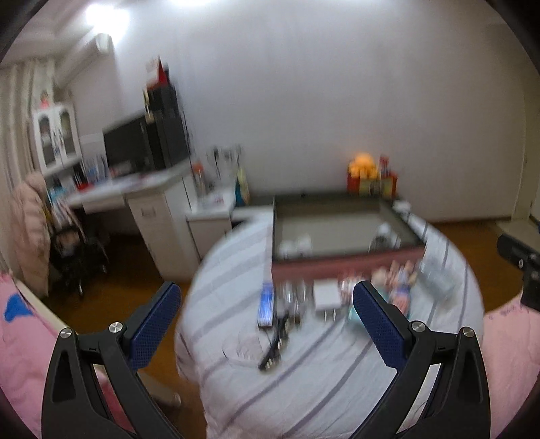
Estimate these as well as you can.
point (434, 297)/point (335, 143) farther from lens: Point (335, 143).
point (366, 228) range from camera: 44.1 cm.
farther from viewpoint point (422, 170) vs point (121, 202): Point (422, 170).
